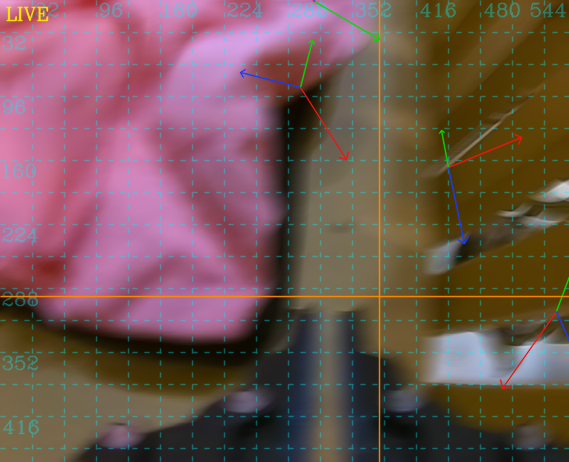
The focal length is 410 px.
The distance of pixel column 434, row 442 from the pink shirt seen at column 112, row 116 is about 13.8 centimeters.
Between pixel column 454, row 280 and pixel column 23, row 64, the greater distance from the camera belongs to pixel column 454, row 280.
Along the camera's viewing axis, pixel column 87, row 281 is 12.4 centimeters out.
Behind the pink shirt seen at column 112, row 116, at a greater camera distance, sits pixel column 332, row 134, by 5.6 centimeters.
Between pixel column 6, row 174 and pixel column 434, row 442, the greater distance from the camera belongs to pixel column 6, row 174.
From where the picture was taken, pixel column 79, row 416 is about 13.4 centimeters away.
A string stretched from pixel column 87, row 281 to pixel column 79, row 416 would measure 5.9 centimeters.
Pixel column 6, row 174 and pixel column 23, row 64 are 4.3 centimeters apart.
